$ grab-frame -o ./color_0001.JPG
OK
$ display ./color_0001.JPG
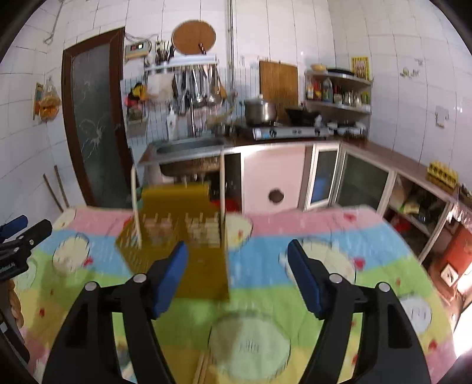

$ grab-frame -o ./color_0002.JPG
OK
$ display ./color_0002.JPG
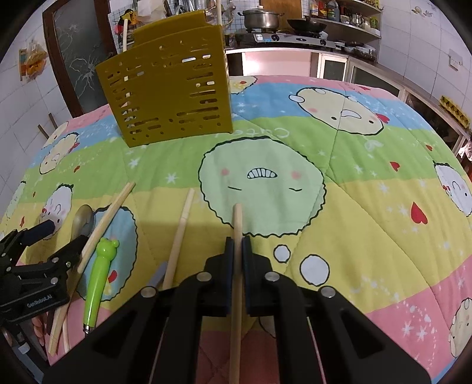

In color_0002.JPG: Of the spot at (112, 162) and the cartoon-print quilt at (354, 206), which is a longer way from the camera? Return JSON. {"result": "spot at (112, 162)"}
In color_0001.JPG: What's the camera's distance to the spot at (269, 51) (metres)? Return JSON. {"result_m": 1.3}
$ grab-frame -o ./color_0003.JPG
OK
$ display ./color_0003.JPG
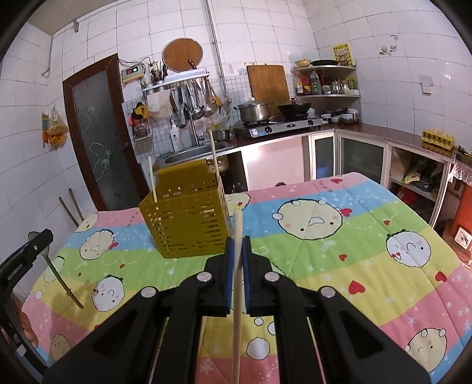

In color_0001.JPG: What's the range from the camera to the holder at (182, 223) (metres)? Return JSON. {"result_m": 0.3}
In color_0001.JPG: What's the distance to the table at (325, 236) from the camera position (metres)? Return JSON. {"result_m": 0.4}
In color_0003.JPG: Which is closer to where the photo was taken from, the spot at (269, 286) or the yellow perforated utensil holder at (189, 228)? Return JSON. {"result": "spot at (269, 286)"}
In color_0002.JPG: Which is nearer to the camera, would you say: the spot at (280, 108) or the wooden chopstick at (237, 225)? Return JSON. {"result": "wooden chopstick at (237, 225)"}
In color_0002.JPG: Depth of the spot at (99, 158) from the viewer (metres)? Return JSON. {"result_m": 0.2}
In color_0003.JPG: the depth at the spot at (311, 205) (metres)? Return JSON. {"result_m": 0.4}
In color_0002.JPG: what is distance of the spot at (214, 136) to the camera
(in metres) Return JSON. {"result_m": 0.2}
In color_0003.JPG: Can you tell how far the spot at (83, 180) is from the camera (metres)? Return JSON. {"result_m": 1.3}
